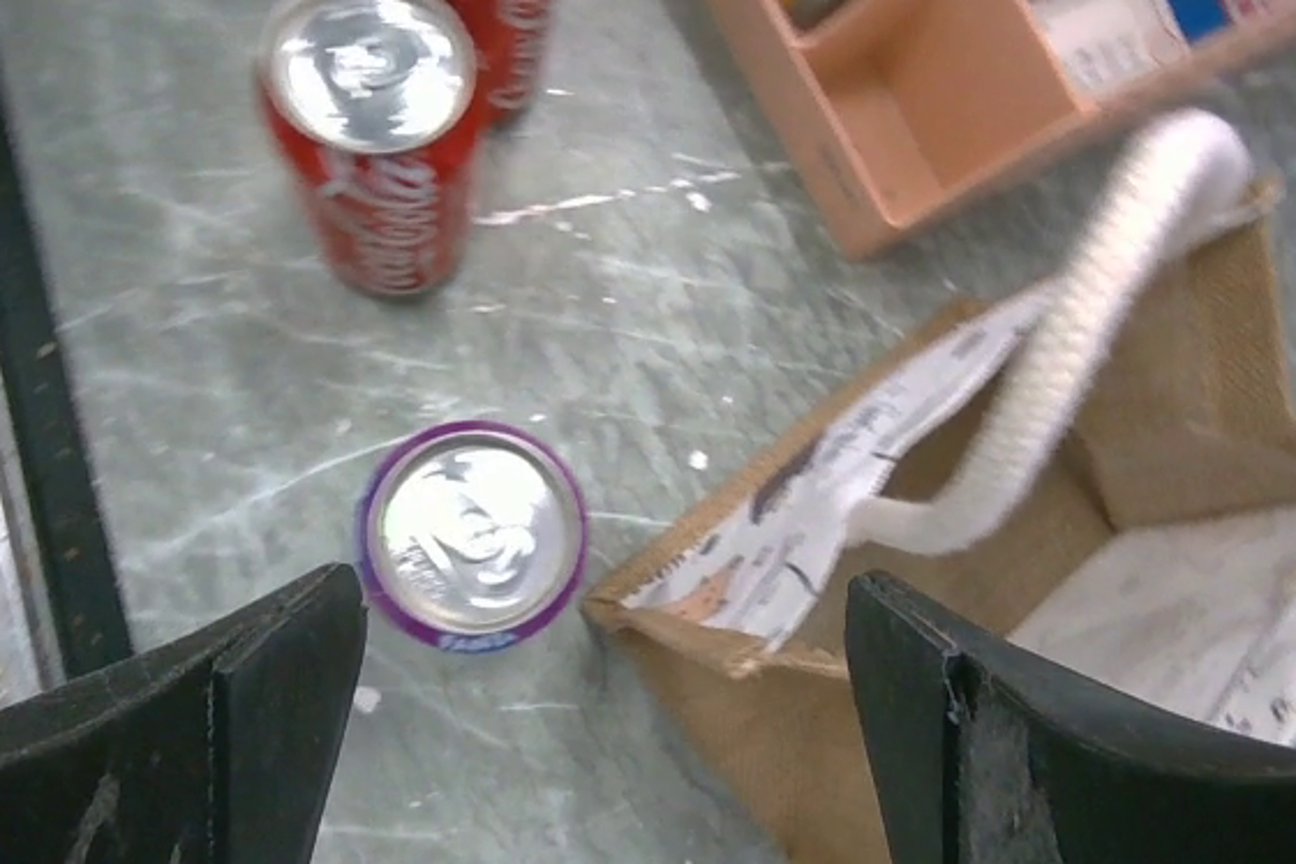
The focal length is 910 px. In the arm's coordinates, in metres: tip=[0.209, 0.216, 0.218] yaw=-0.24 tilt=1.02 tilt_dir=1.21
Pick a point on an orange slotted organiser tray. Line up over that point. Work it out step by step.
Orange slotted organiser tray: pixel (922, 112)
Going straight down, the gripper lands at: (552, 581)
Error right in the image ~ 0.168 m
Error up in the image ~ 0.209 m
Image right, in the arm's axes = (cos(yaw), sin(yaw)) = (cos(-0.24), sin(-0.24)) = (0.971, -0.238)
Image up, in the arm's axes = (-sin(yaw), cos(yaw)) = (0.238, 0.971)
Move = error right * image right + error up * image up = 0.168 * (0.971, -0.238) + 0.209 * (0.238, 0.971) = (0.213, 0.163) m
Goal = tip + move = (0.209, 0.216) + (0.213, 0.163) = (0.422, 0.379) m
Length of the move = sqrt(0.213**2 + 0.163**2) = 0.268 m
Lined up already (within 0.02 m)? 0.268 >= 0.02, so no
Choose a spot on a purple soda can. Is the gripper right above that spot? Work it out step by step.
Purple soda can: pixel (472, 539)
Going straight down, the gripper lands at: (552, 581)
Error right in the image ~ -0.022 m
Error up in the image ~ 0.011 m
Image right, in the arm's axes = (cos(yaw), sin(yaw)) = (cos(-0.24), sin(-0.24)) = (0.971, -0.238)
Image up, in the arm's axes = (-sin(yaw), cos(yaw)) = (0.238, 0.971)
Move = error right * image right + error up * image up = -0.022 * (0.971, -0.238) + 0.011 * (0.238, 0.971) = (-0.019, 0.016) m
Goal = tip + move = (0.209, 0.216) + (-0.019, 0.016) = (0.190, 0.232) m
Length of the move = sqrt((-0.019)**2 + 0.016**2) = 0.025 m
Lined up (within 0.02 m)? 0.025 >= 0.02, so no
